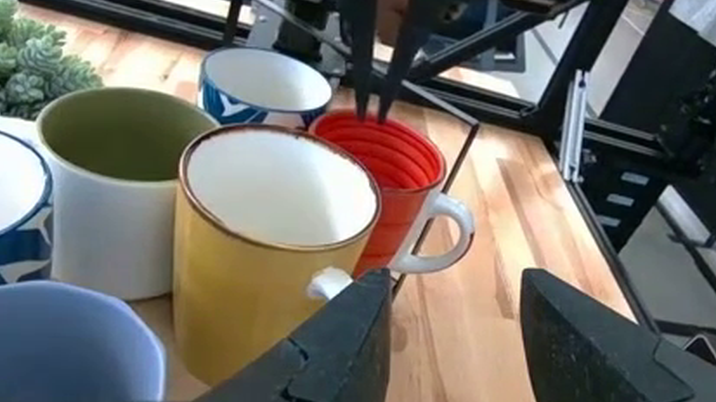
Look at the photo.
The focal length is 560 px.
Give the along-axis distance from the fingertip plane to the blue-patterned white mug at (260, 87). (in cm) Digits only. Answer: 26.7
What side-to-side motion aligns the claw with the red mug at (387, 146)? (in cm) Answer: left 2.8
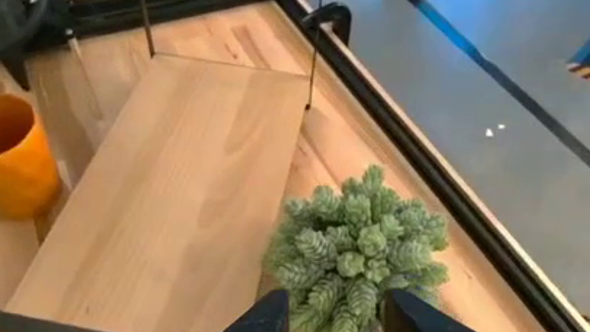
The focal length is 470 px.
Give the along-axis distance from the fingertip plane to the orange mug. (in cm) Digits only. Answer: 30.6
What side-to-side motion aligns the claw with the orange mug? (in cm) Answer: left 26.6
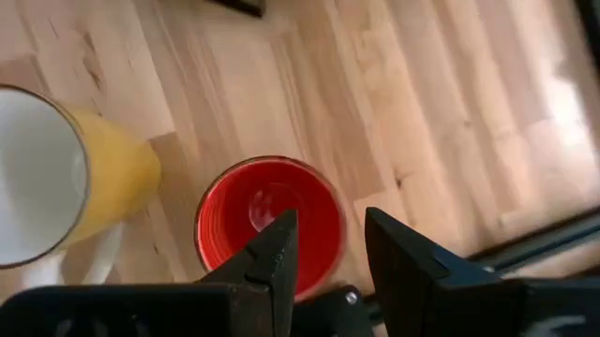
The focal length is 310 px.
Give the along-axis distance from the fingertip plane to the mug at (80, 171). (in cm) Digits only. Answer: 4.7
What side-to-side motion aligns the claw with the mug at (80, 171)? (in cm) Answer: left 12.5
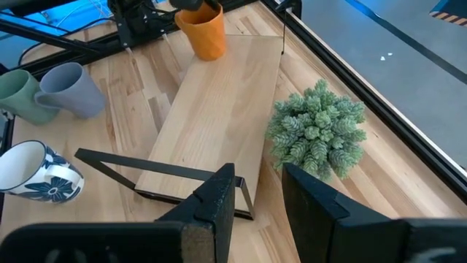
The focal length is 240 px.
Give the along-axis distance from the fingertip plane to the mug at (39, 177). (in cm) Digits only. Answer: 21.0
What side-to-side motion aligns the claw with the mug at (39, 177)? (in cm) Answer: left 31.1
